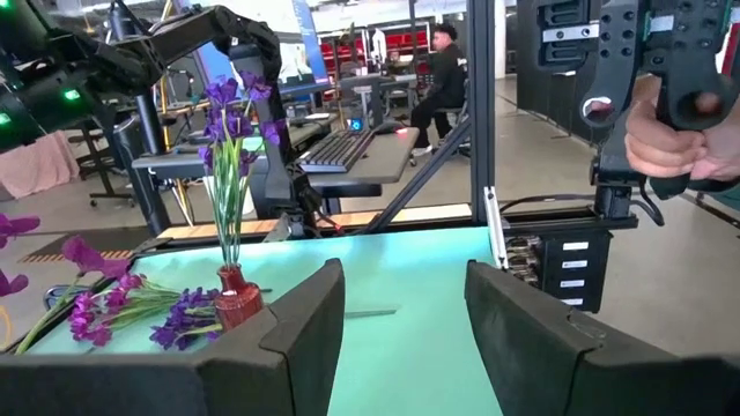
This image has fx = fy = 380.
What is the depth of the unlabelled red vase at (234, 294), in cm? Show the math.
True size ≈ 5.5 cm
Edge pixels: (215, 303), (257, 285)
Apparent size = √((257 − 215)² + (303 − 285)²) = 46 px
Depth = focal length × true size ÷ apparent size = 380 × 5.5 ÷ 46 = 45.4 cm
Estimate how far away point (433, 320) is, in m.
0.52
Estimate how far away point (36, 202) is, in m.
4.26
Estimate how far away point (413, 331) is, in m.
0.51
